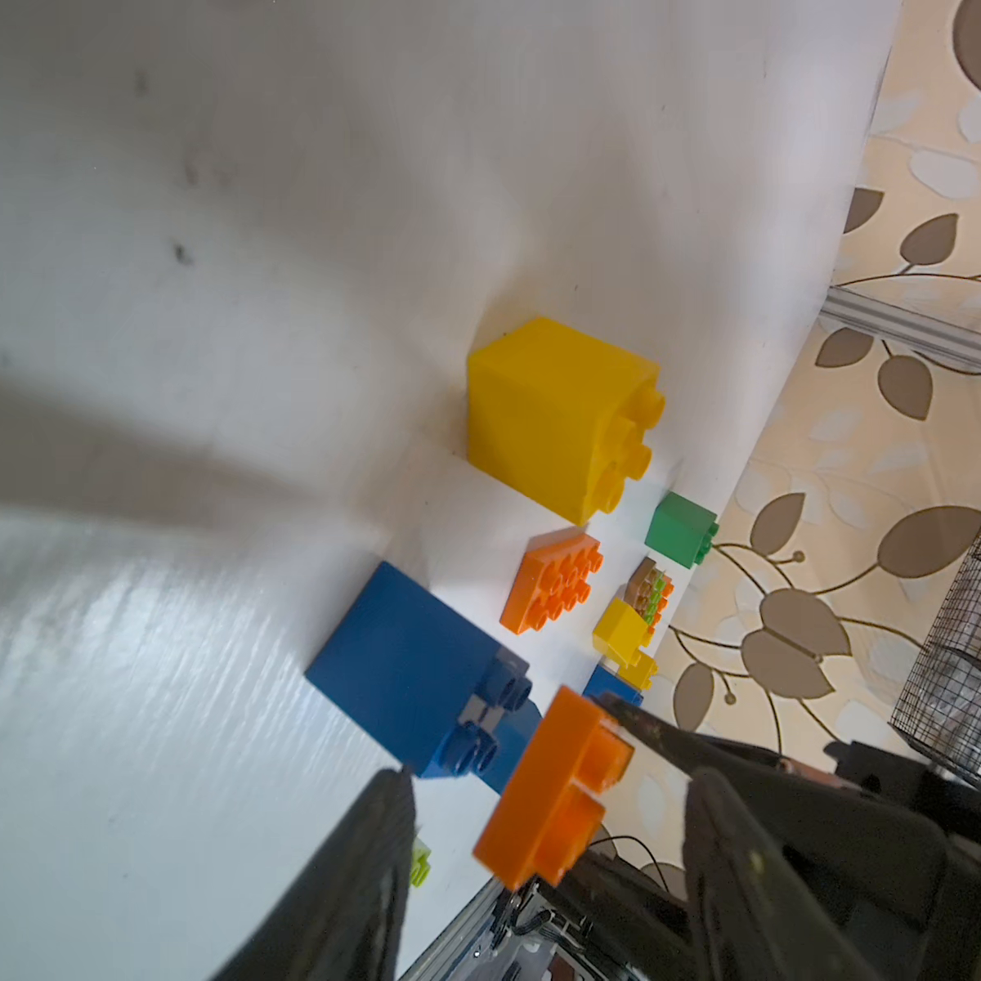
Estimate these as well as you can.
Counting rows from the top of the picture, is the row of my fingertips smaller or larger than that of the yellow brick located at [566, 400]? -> Larger
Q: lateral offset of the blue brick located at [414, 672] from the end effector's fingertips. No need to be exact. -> Left 0.03 metres
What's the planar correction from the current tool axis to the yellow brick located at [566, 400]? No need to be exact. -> Right 0.00 metres; up 0.05 metres
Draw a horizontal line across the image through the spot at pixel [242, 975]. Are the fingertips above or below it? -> Above
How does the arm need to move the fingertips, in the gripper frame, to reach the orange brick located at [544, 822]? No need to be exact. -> Left 0.00 metres; down 0.03 metres; forward 0.02 metres
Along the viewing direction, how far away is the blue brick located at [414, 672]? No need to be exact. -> 0.13 metres
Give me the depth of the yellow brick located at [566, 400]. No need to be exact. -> 0.12 metres
